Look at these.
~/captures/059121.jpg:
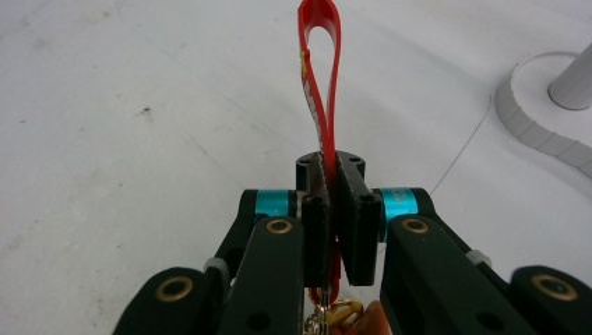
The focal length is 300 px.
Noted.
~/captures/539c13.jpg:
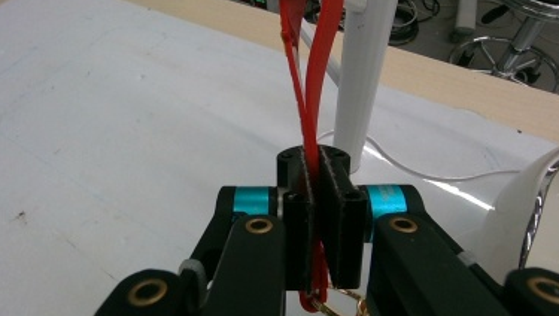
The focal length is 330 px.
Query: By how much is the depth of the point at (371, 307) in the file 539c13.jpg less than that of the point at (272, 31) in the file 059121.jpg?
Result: 13.8 centimeters.
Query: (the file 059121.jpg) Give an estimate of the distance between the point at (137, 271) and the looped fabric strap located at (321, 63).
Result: Roughly 15.9 centimeters.
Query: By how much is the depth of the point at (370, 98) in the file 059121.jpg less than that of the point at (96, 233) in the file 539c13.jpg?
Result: 4.3 centimeters.
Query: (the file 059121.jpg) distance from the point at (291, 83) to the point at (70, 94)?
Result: Roughly 15.5 centimeters.
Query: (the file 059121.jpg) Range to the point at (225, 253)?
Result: Roughly 7.3 centimeters.
